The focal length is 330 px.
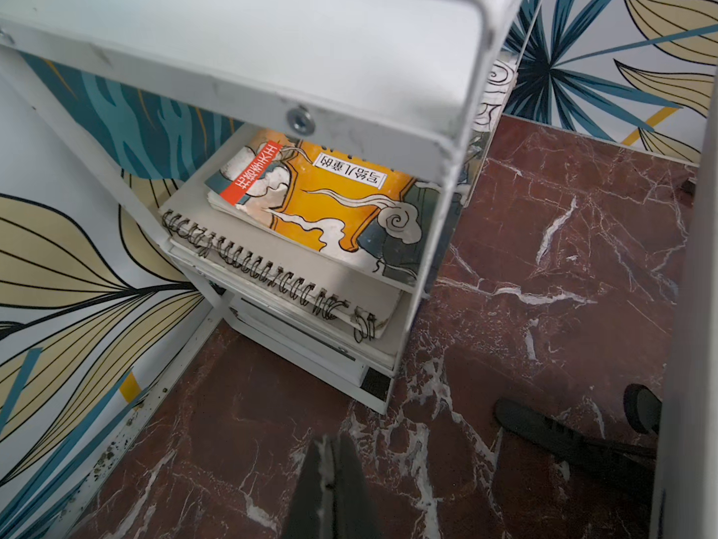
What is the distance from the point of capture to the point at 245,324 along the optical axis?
1.314ft

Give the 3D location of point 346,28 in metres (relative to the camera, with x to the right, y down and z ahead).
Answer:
(-0.004, -0.060, 0.087)

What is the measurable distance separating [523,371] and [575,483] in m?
0.101

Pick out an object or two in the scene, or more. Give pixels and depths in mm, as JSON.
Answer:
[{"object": "yellow book", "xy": [333, 195], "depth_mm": 242}, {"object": "spiral notebook", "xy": [292, 272], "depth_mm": 221}, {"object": "white shelf rack", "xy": [215, 40], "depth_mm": 86}]

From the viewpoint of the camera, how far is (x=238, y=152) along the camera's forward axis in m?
0.250

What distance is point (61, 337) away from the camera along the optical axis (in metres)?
0.277

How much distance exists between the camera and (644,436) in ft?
1.190

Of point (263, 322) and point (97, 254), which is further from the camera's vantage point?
point (263, 322)

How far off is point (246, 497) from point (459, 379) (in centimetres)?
25.4

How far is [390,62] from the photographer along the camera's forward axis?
0.257 feet

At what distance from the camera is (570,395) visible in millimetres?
381

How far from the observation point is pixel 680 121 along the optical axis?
1.825 ft

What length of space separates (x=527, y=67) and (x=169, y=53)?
0.663 m

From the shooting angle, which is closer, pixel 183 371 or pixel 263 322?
pixel 263 322

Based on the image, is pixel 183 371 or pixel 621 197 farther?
pixel 621 197

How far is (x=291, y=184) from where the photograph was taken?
0.802 ft

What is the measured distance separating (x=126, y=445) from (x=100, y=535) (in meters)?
0.076

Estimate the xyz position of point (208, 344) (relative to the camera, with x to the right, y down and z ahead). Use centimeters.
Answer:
(-19.1, 8.9, 40.8)
